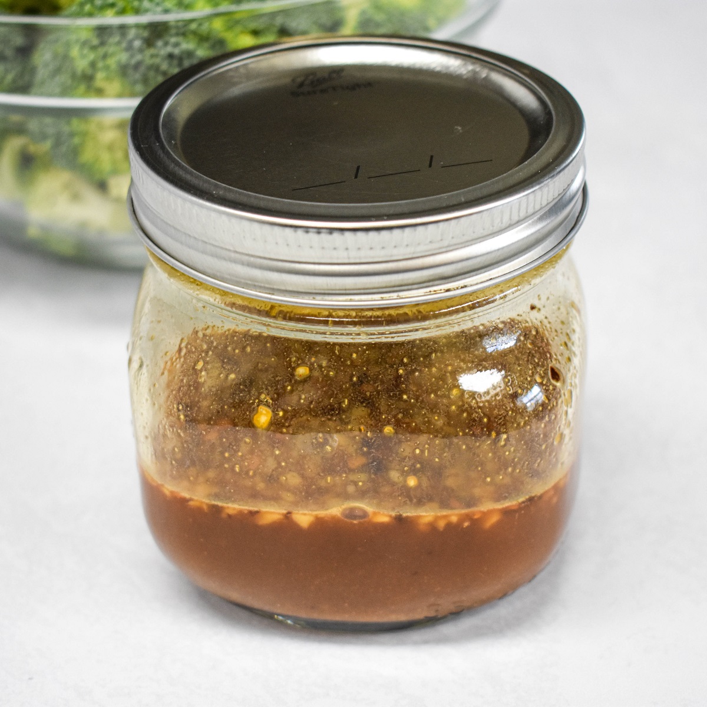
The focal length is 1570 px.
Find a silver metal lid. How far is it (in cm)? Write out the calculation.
Pixel: (358, 172)
Edge pixels: (132, 175), (581, 168)
Apparent size = √((581 − 132)² + (175 − 168)²) = 449 px
Actual size ≈ 9.1 cm
Depth = focal length × actual size / apparent size = 1570 × 9.1 / 449 = 31.8 cm
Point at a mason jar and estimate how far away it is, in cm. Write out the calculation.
Pixel: (357, 326)
Edge pixels: (357, 38), (357, 627)
Apparent size = 627 − 38 = 589 px
Actual size ≈ 11.9 cm
Depth = focal length × actual size / apparent size = 1570 × 11.9 / 589 = 31.7 cm
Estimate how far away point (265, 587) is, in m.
0.327
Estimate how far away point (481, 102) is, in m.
0.345
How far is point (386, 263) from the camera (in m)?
0.296
